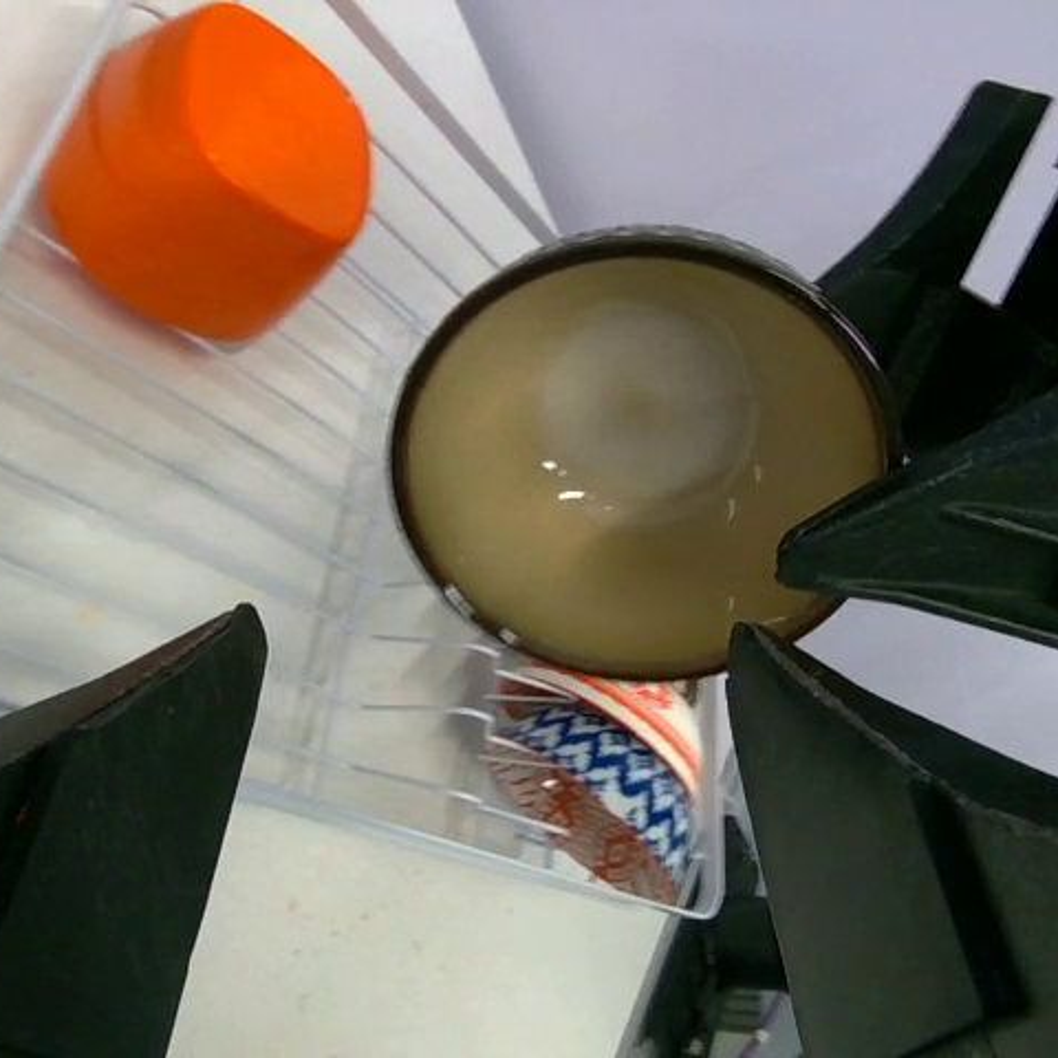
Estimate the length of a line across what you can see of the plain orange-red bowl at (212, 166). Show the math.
Actual size ≈ 12.3 cm
Edge pixels: (111, 294), (308, 51)
Apparent size = sqrt((308 - 111)^2 + (294 - 51)^2) = 313 px
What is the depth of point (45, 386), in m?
0.328
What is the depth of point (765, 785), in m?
0.124
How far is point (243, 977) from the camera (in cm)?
34.0
